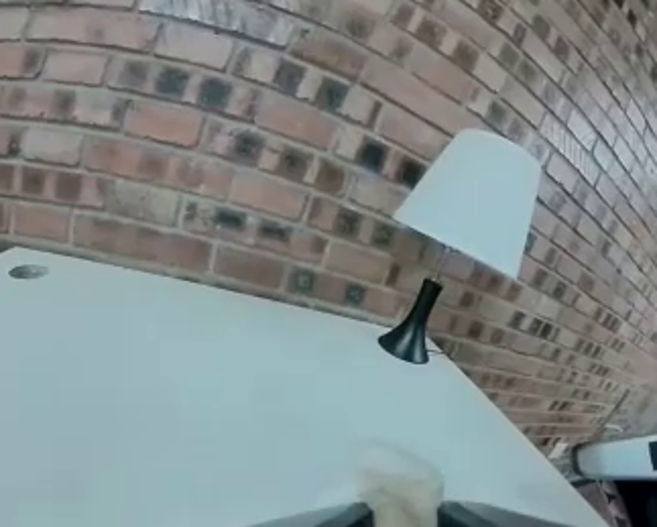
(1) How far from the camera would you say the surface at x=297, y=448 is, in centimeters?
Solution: Approximately 22.3cm
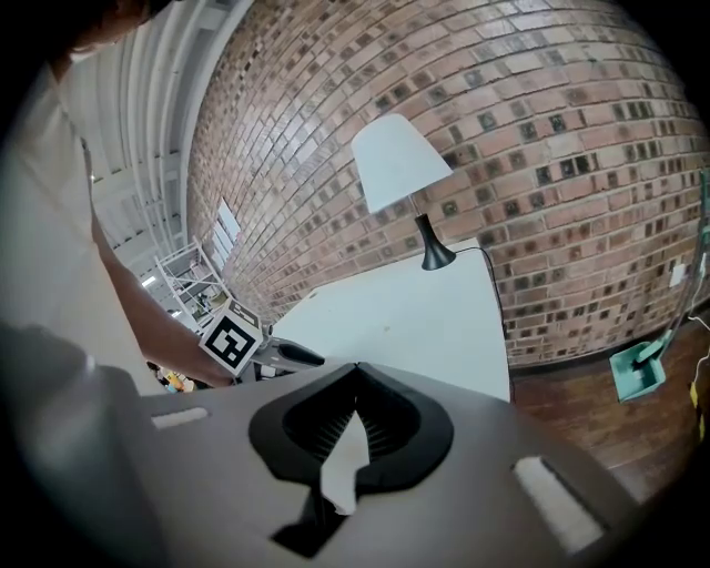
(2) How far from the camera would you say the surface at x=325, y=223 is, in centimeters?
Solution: Approximately 67.5cm
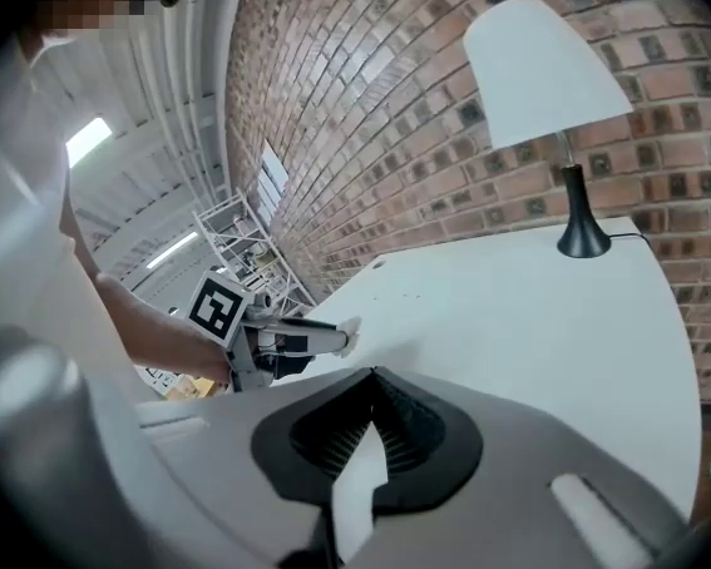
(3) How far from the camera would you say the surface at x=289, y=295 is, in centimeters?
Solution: Approximately 266.4cm
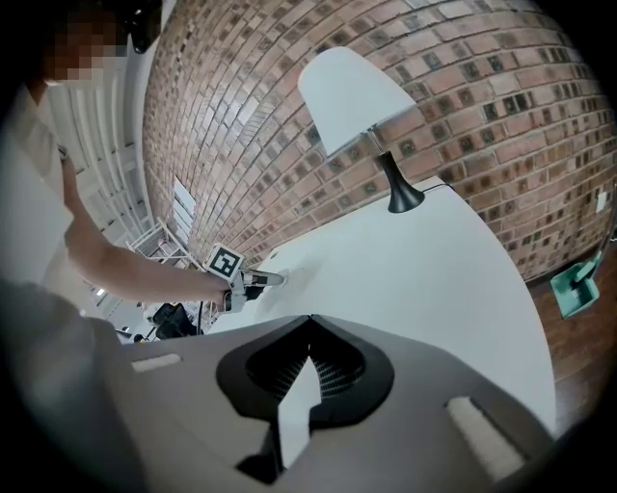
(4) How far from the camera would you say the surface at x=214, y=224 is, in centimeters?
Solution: Approximately 99.1cm
